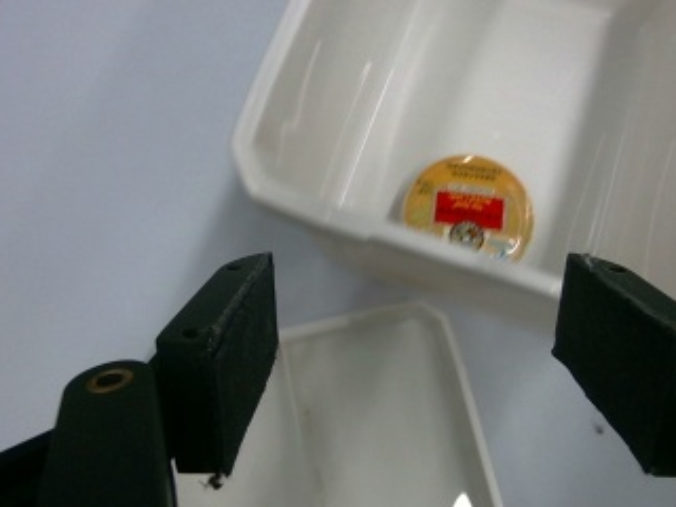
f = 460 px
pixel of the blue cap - Not found
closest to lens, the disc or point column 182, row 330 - Point column 182, row 330
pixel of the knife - Can't see any knife
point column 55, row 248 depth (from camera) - 29 cm
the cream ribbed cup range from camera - Not found
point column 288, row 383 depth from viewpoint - 26 cm
